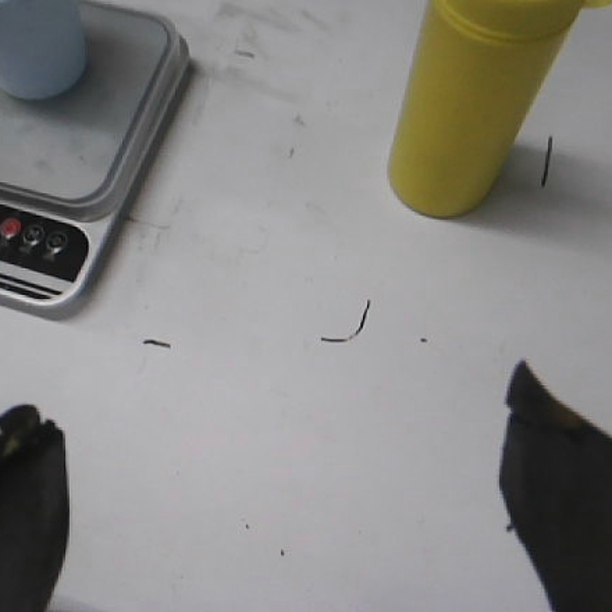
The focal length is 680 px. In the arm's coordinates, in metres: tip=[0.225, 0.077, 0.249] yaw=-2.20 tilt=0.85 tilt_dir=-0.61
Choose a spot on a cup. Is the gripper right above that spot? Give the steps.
Cup: at (39, 59)
Going straight down, the gripper lands at: (293, 569)
Error right in the image ≈ -0.130 m
Error up in the image ≈ 0.248 m
Image right, in the arm's axes = (cos(yaw), sin(yaw)) = (cos(-2.20), sin(-2.20)) = (-0.589, -0.808)
Image up, in the arm's axes = (-sin(yaw), cos(yaw)) = (0.808, -0.589)
Move = error right * image right + error up * image up = -0.130 * (-0.589, -0.808) + 0.248 * (0.808, -0.589) = (0.277, -0.041) m
New position = tip + move = (0.225, 0.077) + (0.277, -0.041) = (0.502, 0.036) m
Distance to move = sqrt(0.277^2 + (-0.041)^2) = 0.280 m
Lined up (within 0.02 m)? 0.280 >= 0.02, so no
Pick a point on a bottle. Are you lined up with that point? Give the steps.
Bottle: at (506, 0)
Going straight down, the gripper lands at: (293, 569)
Error right in the image ≈ 0.089 m
Error up in the image ≈ 0.187 m
Image right, in the arm's axes = (cos(yaw), sin(yaw)) = (cos(-2.20), sin(-2.20)) = (-0.589, -0.808)
Image up, in the arm's axes = (-sin(yaw), cos(yaw)) = (0.808, -0.589)
Move = error right * image right + error up * image up = 0.089 * (-0.589, -0.808) + 0.187 * (0.808, -0.589) = (0.099, -0.182) m
New position = tip + move = (0.225, 0.077) + (0.099, -0.182) = (0.324, -0.105) m
Distance to move = sqrt(0.099^2 + (-0.182)^2) = 0.207 m
Lined up (within 0.02 m)? 0.207 >= 0.02, so no
